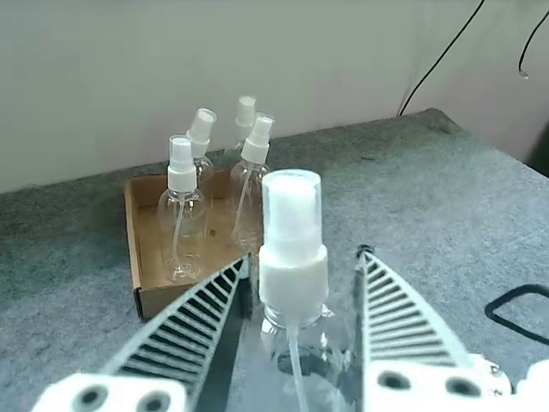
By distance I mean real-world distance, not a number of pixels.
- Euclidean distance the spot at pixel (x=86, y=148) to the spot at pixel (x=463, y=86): 26.1 in
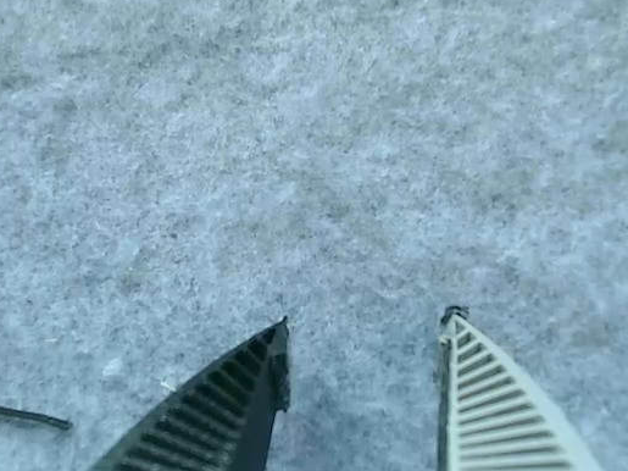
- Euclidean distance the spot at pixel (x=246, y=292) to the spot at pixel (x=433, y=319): 1.8 in
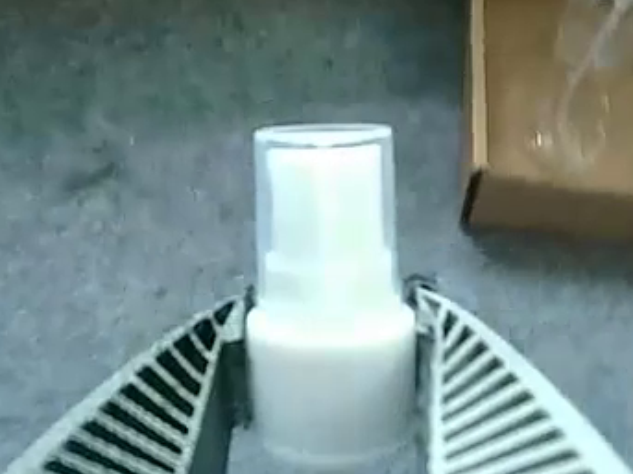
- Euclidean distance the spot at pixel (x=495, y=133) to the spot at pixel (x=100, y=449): 12.1 in
